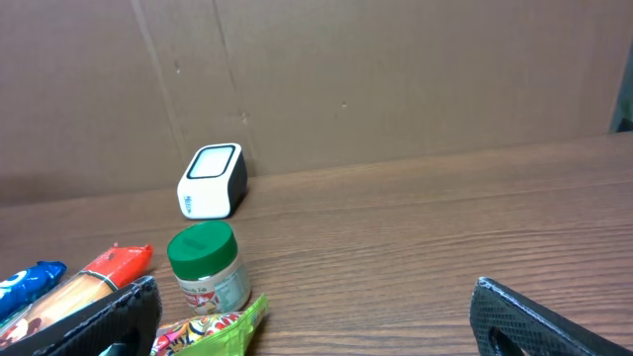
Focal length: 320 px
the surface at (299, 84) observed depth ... 58.1 cm.
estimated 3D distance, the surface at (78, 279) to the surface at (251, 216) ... 23.3 cm.
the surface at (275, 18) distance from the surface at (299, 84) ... 11.5 cm.
